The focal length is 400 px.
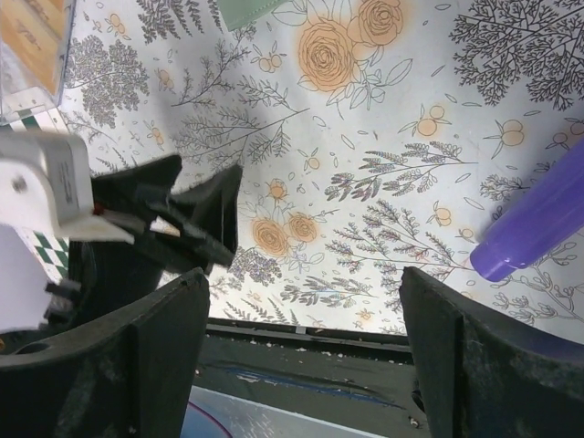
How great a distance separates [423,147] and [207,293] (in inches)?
6.53

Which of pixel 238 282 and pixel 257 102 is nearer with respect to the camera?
pixel 257 102

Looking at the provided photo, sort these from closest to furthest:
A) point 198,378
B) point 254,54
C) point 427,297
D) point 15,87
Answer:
point 427,297, point 254,54, point 15,87, point 198,378

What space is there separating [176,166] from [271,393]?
33.4 cm

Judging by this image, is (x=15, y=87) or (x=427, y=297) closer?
(x=427, y=297)

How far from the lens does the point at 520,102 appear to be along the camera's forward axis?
0.665 ft

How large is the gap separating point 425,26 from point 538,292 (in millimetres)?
181

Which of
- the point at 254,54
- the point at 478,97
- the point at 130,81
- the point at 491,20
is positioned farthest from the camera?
the point at 130,81

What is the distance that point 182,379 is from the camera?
0.382 feet

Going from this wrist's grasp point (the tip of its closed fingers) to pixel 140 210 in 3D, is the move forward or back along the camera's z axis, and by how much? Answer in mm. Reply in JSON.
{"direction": "forward", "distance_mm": 89}

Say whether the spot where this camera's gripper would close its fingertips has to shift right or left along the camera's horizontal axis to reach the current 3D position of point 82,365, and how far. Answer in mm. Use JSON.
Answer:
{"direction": "left", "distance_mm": 40}

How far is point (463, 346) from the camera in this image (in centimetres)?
8.8

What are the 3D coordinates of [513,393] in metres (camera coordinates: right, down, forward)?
(0.038, 0.030, 0.065)

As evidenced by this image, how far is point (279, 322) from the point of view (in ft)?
1.41

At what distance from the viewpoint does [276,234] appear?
359 mm

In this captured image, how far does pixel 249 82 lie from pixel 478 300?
0.753ft

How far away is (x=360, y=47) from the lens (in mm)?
234

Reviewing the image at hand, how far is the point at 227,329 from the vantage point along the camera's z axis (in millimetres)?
504

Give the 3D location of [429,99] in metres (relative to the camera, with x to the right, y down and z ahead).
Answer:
(0.080, -0.069, 0.227)

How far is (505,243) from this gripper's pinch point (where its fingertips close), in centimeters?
13.4

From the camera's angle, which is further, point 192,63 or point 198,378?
point 198,378

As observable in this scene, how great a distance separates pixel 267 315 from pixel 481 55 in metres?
0.33

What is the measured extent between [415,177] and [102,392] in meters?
0.23

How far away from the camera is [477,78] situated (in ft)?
0.68

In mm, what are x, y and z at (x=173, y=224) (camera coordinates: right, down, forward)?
(-72, 4, 245)

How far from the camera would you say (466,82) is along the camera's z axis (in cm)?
21.2

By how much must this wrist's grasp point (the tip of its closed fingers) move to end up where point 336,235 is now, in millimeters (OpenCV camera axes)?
(31, -6, 172)
